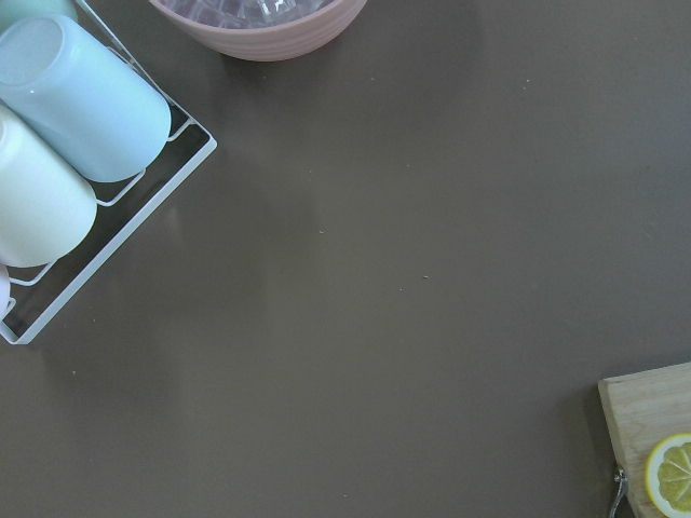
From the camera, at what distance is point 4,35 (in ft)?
0.895

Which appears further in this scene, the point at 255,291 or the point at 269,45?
the point at 255,291

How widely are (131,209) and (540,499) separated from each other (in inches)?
15.24

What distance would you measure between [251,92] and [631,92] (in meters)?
0.315

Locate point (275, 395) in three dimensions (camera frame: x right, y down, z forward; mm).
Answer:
(-54, 103, 386)

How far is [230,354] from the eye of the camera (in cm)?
39.3

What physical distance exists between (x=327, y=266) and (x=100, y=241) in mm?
188

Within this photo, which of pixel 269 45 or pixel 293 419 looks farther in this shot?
pixel 293 419

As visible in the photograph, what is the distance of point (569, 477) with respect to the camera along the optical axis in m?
0.365

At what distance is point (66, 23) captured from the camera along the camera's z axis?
10.59 inches

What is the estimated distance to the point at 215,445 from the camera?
382 millimetres

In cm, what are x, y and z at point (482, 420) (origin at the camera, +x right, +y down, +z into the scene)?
(10.1, 11.8, 37.5)

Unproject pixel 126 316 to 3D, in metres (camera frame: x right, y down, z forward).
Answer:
(-0.175, 0.044, 0.402)

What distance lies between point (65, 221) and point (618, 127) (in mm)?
414

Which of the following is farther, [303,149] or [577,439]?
[303,149]

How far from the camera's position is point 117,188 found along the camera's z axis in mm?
415

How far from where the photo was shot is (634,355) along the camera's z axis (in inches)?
14.82

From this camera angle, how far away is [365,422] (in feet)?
1.243

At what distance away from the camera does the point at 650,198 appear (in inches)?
15.56

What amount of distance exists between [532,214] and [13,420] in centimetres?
44.1

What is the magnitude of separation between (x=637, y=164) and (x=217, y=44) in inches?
13.25
